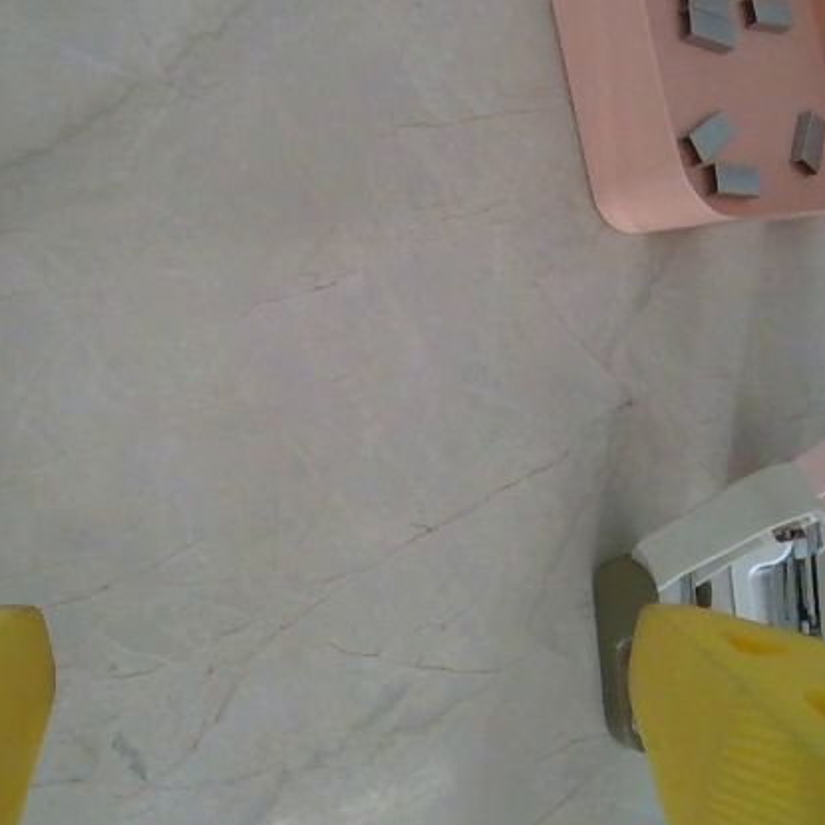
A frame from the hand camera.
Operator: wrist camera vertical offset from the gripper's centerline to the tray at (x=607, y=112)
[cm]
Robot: up: 2.9 cm
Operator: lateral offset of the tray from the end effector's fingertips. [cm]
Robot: right: 9.4 cm
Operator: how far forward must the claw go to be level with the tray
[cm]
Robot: approx. 21.0 cm
